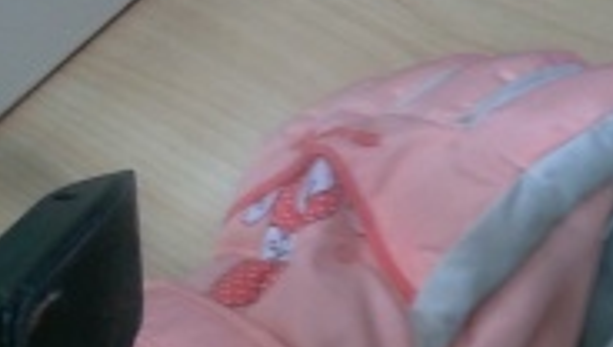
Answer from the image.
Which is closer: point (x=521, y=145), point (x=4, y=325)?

Point (x=4, y=325)

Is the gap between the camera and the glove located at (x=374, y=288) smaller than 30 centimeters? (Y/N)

Y

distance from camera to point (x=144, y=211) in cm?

Approx. 28.2 centimeters

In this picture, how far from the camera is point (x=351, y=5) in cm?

Approx. 33.3 centimeters

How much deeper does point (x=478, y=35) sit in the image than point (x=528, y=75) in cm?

Approx. 12.1 centimeters

